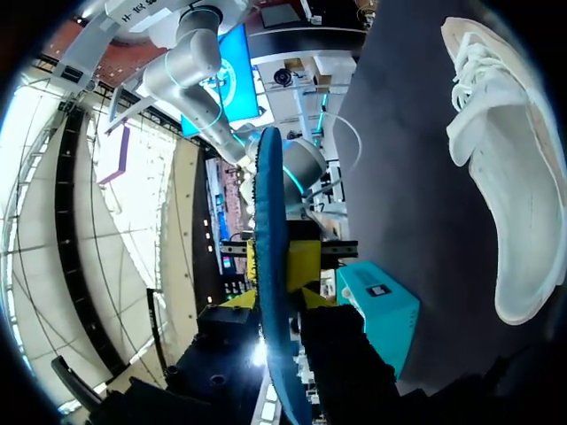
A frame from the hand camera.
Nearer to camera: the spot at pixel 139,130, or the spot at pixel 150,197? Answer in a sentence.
The spot at pixel 139,130 is closer.
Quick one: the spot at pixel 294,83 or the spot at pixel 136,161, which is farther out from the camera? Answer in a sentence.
That would be the spot at pixel 136,161.
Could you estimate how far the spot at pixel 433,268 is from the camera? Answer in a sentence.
The spot at pixel 433,268 sits about 0.26m away.
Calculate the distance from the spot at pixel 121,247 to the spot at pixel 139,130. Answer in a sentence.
They're about 3.02m apart.
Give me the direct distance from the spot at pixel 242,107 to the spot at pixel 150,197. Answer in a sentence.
They're about 4.49m apart.
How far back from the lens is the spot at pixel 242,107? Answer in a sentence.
The spot at pixel 242,107 sits about 1.21m away.
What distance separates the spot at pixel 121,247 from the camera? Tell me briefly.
Roughly 3.33m.
